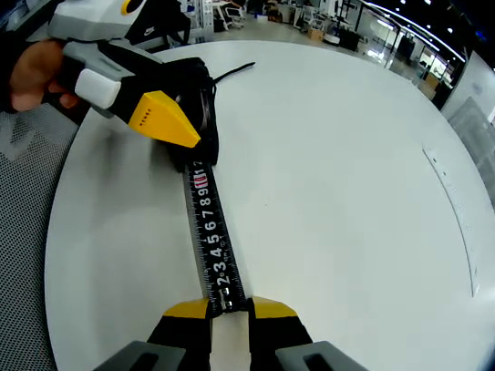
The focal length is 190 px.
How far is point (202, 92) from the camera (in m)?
0.127
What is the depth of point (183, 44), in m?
0.629
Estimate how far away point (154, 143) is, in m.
0.195
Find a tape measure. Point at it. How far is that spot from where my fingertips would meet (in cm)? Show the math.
Where the fingertips would meet: pixel (229, 295), depth: about 12.5 cm
Tape measure: pixel (211, 242), depth: about 12.9 cm
Forward = object depth - fingertip depth = 12.9 - 12.5 = 0.4 cm
Right of the fingertips: about -1.2 cm
Down from the fingertips: about -3.8 cm
Distance = sqrt(forward^2 + right^2 + down^2) = sqrt(0.4^2 + (-1.2)^2 + (-3.8)^2) = 4.0 cm
